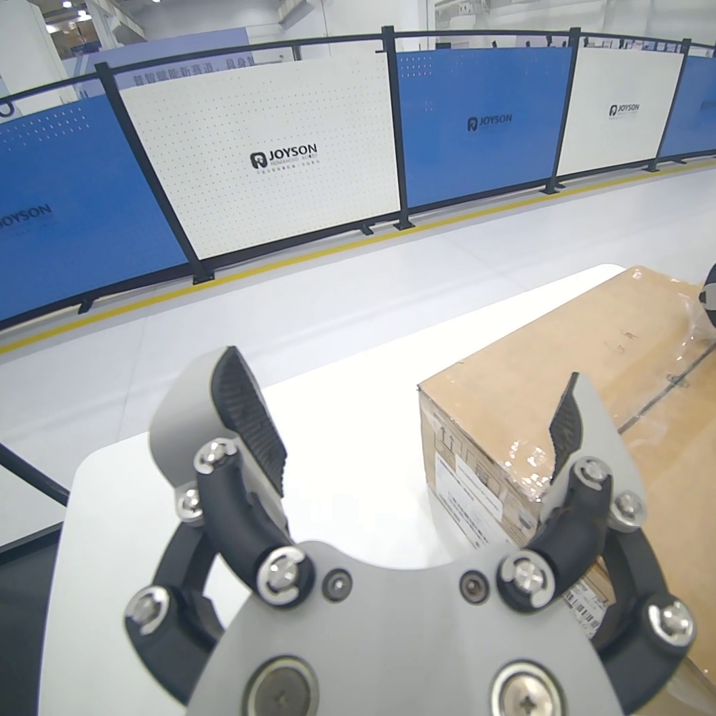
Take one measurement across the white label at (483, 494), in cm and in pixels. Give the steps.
Actual size ≈ 4.8 cm
Endpoints: (456, 464), (502, 515)
Size in pixels = sqrt((502 - 456)^2 + (515 - 464)^2) = 69 px
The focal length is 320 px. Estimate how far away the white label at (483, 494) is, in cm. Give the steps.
Depth = focal length * actual size / size in pixels = 320 * 4.8 / 69 = 22.3 cm
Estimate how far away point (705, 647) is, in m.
0.125
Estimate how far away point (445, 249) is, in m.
2.186
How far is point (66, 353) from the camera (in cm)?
166.5
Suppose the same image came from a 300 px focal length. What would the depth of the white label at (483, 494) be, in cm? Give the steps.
Depth = focal length * actual size / size in pixels = 300 * 4.8 / 69 = 20.9 cm
